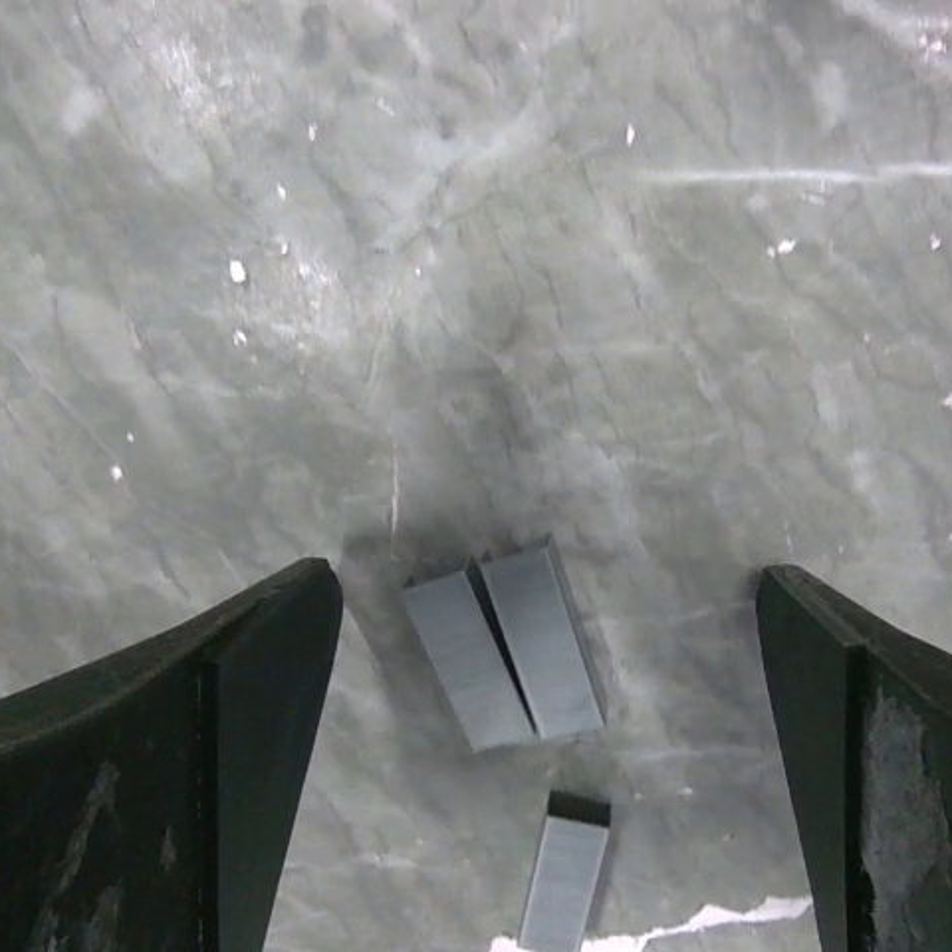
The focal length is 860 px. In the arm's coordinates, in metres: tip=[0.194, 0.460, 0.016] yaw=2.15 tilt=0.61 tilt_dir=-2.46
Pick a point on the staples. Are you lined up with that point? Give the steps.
Staples: pixel (544, 631)
Spot straight below the gripper: (547, 580)
Error right in the picture ≈ 0.000 m
Error up in the picture ≈ -0.009 m
Picture right, in the arm's axes = (cos(yaw), sin(yaw)) = (cos(2.15), sin(2.15)) = (-0.547, 0.837)
Picture up, in the arm's axes = (-sin(yaw), cos(yaw)) = (-0.837, -0.547)
Move = error right * picture right + error up * picture up = 0.000 * (-0.547, 0.837) + (-0.009) * (-0.837, -0.547) = (0.008, 0.005) m
Goal = tip + move = (0.194, 0.460) + (0.008, 0.005) = (0.202, 0.465) m
Length of the move = sqrt(0.008^2 + 0.005^2) = 0.009 m
Lined up (within 0.02 m)? 0.009 < 0.02, so yes
